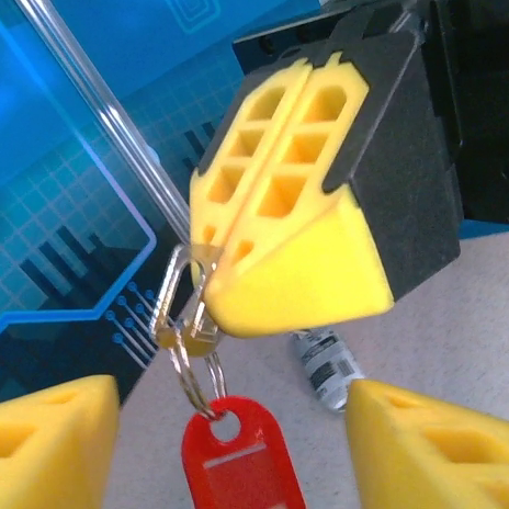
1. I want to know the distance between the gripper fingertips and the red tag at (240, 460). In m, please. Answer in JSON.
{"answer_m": 0.019}
